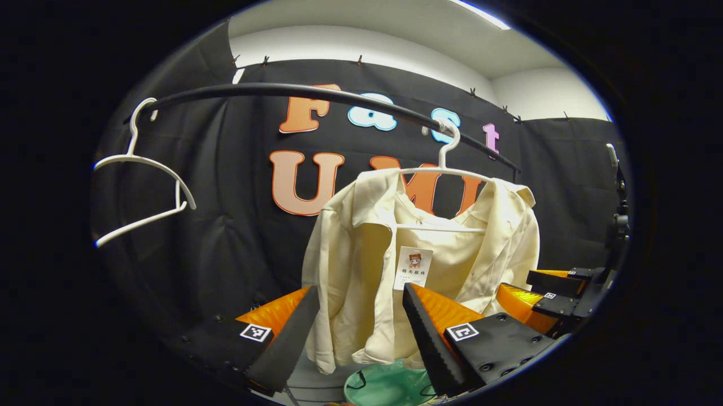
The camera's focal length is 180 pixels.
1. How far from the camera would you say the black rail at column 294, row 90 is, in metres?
Roughly 0.142 metres
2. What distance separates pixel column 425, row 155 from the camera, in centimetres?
Roughly 78.5 centimetres
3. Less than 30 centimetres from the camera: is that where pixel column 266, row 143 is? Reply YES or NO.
NO
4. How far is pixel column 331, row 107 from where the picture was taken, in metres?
Roughly 0.728 metres
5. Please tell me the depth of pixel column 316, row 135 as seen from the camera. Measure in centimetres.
Roughly 72.8 centimetres
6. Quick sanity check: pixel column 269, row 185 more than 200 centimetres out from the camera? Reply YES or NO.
NO
